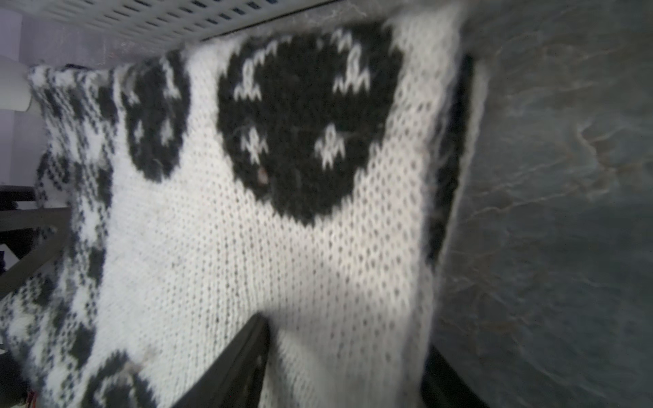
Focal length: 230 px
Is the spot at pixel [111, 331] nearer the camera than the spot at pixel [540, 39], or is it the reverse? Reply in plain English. Of the spot at pixel [111, 331] and the spot at pixel [540, 39], the camera is closer to the spot at pixel [540, 39].
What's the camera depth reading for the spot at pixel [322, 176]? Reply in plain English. From the look of it, the spot at pixel [322, 176] is 71 millimeters from the camera.
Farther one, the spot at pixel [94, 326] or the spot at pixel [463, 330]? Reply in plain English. Between the spot at pixel [94, 326] and the spot at pixel [463, 330], the object deeper in the scene is the spot at pixel [94, 326].
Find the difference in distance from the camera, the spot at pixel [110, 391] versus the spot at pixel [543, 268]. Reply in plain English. Measured from the camera, the spot at pixel [110, 391] sits behind the spot at pixel [543, 268] by 54 millimeters.
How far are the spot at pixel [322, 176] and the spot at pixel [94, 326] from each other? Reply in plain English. The estimated distance from the spot at pixel [94, 326] to the spot at pixel [322, 176] is 177 millimeters.
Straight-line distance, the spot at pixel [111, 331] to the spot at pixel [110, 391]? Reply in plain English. The actual distance between the spot at pixel [111, 331] and the spot at pixel [110, 391] is close to 31 millimeters.
